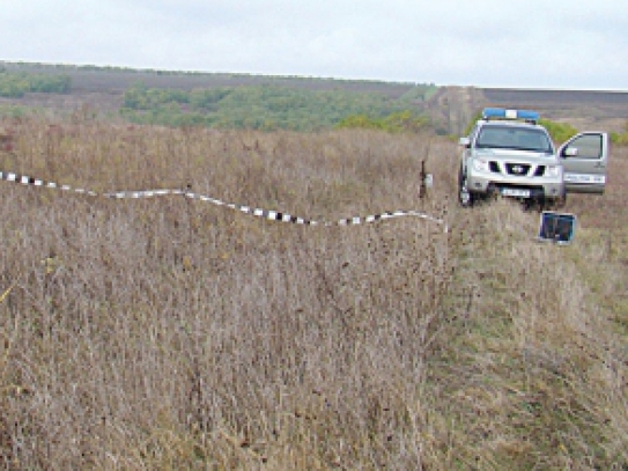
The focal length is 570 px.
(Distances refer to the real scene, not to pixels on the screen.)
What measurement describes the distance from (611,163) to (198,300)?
21.0m

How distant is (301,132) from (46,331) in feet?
47.7

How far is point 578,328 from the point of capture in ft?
13.8

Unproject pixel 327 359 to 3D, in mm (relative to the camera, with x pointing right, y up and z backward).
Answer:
(77, -709, -3265)

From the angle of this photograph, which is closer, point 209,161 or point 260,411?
point 260,411

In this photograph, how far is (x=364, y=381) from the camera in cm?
312

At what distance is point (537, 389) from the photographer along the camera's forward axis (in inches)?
139

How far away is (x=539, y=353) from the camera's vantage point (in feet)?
12.8

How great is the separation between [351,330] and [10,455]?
2.03 meters

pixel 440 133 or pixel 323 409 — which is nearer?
pixel 323 409

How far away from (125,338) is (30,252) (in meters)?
1.74

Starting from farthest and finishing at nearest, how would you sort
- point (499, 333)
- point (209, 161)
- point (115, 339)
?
point (209, 161)
point (499, 333)
point (115, 339)

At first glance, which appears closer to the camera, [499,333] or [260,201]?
[499,333]

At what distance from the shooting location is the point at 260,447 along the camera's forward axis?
2.73 meters

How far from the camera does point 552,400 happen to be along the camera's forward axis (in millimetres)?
3380

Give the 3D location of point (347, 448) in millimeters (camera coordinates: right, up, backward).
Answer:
(157, -1011, -2714)

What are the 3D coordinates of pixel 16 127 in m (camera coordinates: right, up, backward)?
(-6.51, 2.36, -12.07)

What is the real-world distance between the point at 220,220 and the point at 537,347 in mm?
3591

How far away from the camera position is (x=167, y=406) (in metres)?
2.84

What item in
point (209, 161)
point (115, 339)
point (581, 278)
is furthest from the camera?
point (209, 161)

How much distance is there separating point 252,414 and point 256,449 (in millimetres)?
234

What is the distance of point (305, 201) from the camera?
25.5ft

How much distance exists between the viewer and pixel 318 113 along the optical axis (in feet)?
180
